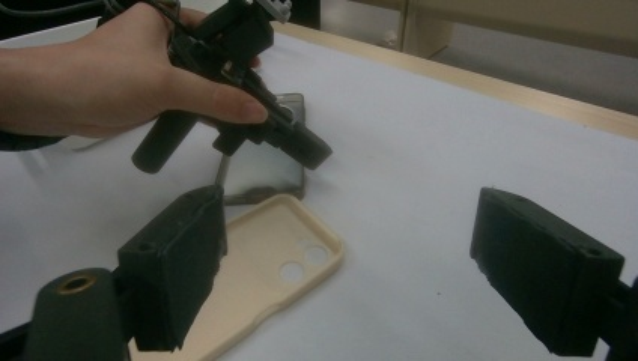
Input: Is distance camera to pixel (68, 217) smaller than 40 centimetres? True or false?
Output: True.
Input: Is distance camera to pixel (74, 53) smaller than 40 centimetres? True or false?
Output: True.
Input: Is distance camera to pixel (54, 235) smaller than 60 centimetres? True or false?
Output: True.
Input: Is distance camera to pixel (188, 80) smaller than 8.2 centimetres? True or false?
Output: False.
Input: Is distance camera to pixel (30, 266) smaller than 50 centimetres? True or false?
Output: True.
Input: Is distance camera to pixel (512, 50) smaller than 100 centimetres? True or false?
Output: False.
